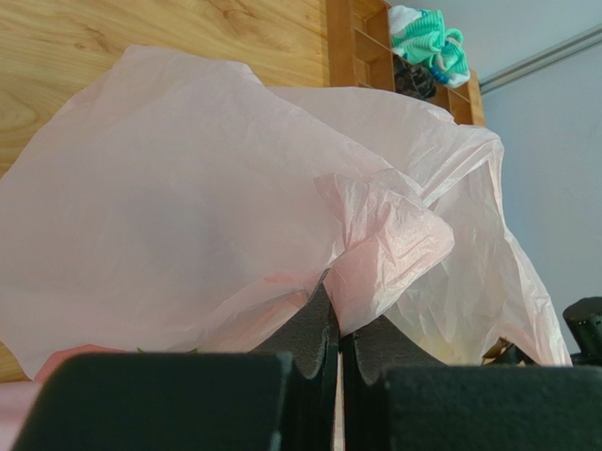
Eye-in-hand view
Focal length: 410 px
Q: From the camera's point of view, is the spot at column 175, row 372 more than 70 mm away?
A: no
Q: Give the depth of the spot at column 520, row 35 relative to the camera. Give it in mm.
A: 817 mm
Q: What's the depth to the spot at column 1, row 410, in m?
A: 0.289 m
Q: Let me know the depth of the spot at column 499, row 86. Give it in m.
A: 0.954 m
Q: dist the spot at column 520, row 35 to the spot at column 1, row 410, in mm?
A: 1001 mm
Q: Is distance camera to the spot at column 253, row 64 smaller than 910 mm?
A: yes
